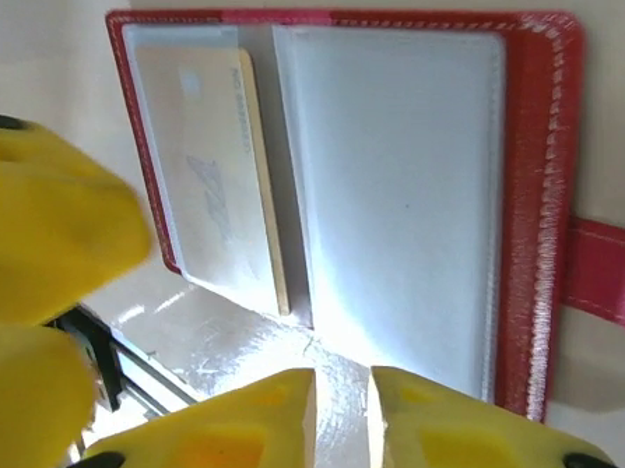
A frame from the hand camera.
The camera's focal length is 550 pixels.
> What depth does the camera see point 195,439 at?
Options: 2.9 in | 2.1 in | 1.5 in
2.9 in
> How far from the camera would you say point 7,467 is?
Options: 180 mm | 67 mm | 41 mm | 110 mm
67 mm
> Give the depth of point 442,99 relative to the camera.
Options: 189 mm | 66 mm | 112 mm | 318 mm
112 mm
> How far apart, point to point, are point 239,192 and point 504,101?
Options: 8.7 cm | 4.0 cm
8.7 cm
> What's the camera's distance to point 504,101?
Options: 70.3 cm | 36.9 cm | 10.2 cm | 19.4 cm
10.2 cm
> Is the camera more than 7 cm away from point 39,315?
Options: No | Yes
Yes
